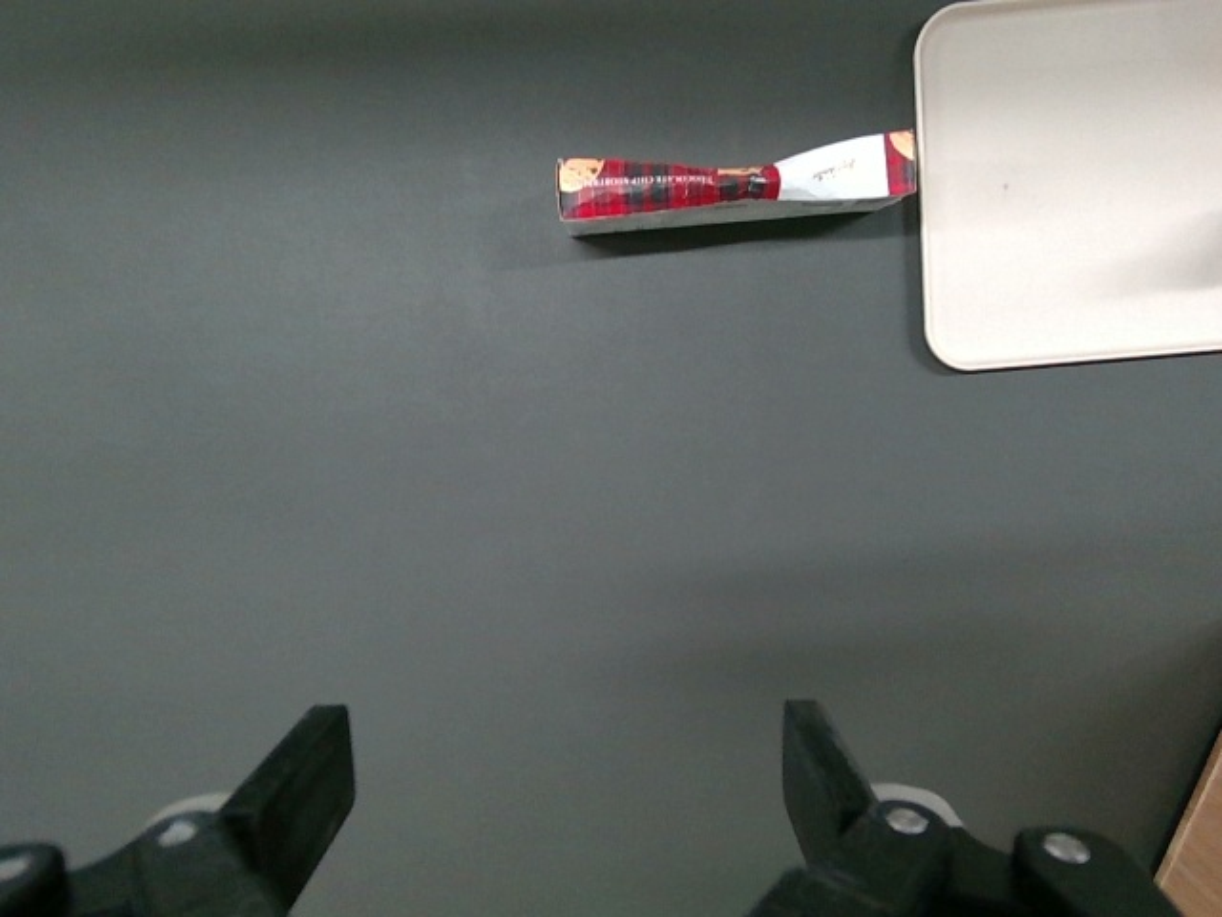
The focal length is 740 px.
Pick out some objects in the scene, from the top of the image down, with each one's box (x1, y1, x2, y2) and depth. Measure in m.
white tray: [915, 0, 1222, 371], 0.551 m
red plaid snack box: [556, 132, 916, 235], 0.472 m

